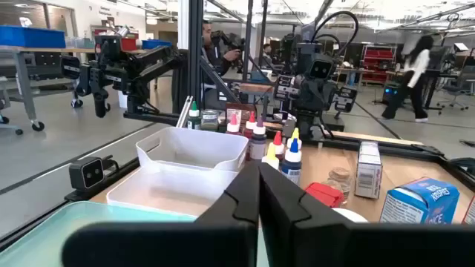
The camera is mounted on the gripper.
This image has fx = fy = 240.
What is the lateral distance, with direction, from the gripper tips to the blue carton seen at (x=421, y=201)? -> right 0.169 meters
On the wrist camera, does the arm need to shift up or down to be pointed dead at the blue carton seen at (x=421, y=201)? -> down
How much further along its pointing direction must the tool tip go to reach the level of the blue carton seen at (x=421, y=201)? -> approx. 0.099 meters
